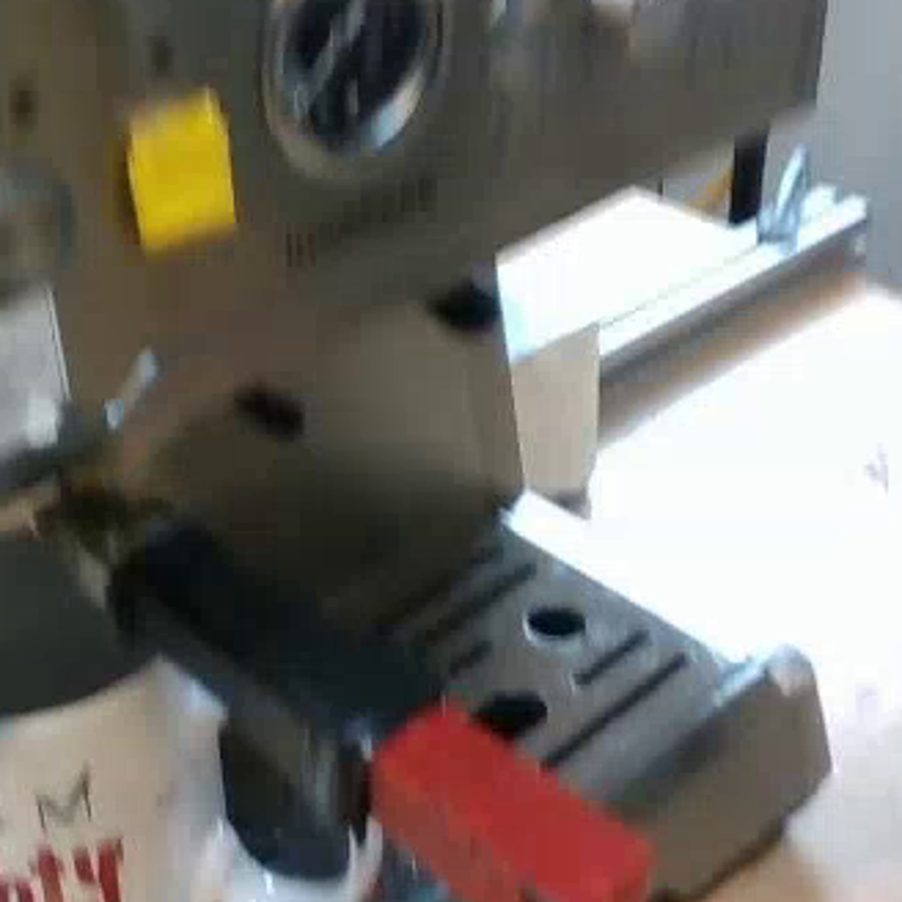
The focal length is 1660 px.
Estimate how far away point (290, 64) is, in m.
0.289
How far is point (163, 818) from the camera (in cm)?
38.4
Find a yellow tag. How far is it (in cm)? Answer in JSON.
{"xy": [180, 171], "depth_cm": 27.7}
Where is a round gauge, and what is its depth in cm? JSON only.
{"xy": [356, 37], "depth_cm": 29.8}
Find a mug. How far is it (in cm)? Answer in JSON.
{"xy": [15, 840], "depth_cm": 36.6}
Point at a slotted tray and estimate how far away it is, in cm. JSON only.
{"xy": [691, 730], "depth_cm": 47.9}
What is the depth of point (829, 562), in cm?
63.2
